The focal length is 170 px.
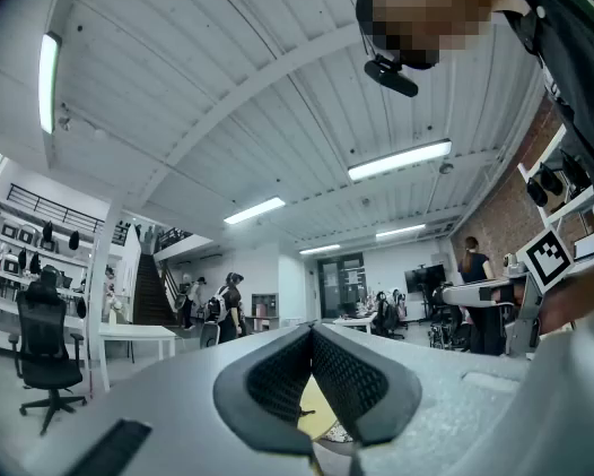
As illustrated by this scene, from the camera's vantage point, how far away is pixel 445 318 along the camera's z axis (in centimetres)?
258.1

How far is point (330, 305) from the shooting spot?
5.472 meters

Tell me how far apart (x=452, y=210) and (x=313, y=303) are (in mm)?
5132

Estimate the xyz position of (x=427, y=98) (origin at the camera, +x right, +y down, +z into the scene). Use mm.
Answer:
(1445, -1602, 1289)

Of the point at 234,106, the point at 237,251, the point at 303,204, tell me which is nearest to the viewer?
the point at 234,106

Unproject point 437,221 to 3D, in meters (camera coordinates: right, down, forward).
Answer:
(4.141, -0.514, 4.080)

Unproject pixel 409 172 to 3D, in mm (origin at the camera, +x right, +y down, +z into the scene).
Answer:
(1891, -1129, 2433)

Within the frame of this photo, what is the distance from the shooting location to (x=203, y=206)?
337.2 cm

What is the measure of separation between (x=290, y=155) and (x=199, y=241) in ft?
12.929

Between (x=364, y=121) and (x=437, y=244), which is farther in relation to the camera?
(x=437, y=244)

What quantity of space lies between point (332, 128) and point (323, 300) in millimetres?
5178

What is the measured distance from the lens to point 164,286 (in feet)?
15.625

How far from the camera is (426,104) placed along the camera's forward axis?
135.9 centimetres

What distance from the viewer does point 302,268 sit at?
18.657ft

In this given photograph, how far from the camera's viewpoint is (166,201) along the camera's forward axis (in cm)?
307.4

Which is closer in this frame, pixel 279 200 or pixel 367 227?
pixel 279 200

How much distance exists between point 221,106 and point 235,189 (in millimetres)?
1653

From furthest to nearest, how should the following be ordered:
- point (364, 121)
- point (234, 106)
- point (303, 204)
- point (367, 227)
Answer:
1. point (367, 227)
2. point (303, 204)
3. point (364, 121)
4. point (234, 106)

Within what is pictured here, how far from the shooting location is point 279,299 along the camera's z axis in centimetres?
457.6

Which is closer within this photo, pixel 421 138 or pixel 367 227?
pixel 421 138

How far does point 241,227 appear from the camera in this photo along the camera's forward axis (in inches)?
163.01

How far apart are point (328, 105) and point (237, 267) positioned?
5.030 m

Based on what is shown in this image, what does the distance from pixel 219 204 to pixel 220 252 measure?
2.747 m
